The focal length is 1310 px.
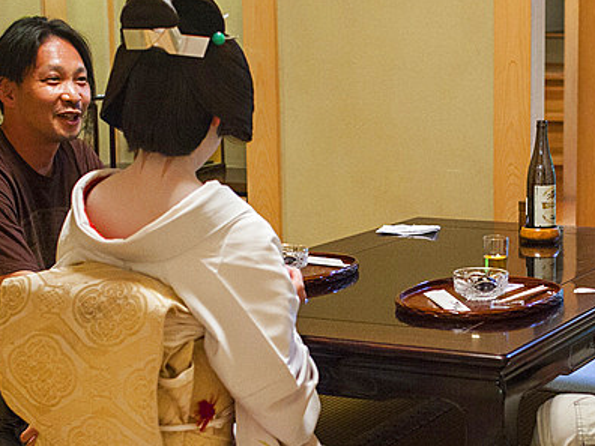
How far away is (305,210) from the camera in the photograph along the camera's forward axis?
5.85 m

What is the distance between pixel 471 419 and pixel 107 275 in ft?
2.84

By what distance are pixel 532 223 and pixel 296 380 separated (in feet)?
5.78

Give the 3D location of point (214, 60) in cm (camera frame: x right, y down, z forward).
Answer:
(-16, -31, 259)

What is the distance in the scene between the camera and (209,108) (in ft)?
8.45

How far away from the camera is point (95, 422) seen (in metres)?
2.50

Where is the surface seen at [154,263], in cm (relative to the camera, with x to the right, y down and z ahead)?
(-27, 8, 254)

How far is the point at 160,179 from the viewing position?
2596 millimetres

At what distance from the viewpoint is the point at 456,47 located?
538 cm

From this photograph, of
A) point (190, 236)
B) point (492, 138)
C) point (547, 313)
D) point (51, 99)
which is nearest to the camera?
point (190, 236)

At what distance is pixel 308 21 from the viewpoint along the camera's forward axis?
5738 mm

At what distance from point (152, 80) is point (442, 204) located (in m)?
3.04

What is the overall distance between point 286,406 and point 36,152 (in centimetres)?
146

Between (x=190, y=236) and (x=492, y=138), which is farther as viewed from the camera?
(x=492, y=138)

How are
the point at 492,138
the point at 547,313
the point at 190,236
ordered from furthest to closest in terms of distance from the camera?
the point at 492,138
the point at 547,313
the point at 190,236

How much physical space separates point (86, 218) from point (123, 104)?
237 mm

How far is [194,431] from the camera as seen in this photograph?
256 centimetres

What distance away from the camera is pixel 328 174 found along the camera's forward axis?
5.77 meters

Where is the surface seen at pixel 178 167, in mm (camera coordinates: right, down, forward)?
(-231, -107, 2604)

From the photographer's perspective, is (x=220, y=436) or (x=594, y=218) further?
(x=594, y=218)

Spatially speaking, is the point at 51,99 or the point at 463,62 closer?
the point at 51,99

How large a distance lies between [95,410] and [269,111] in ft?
11.4

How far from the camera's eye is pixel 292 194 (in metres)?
5.88
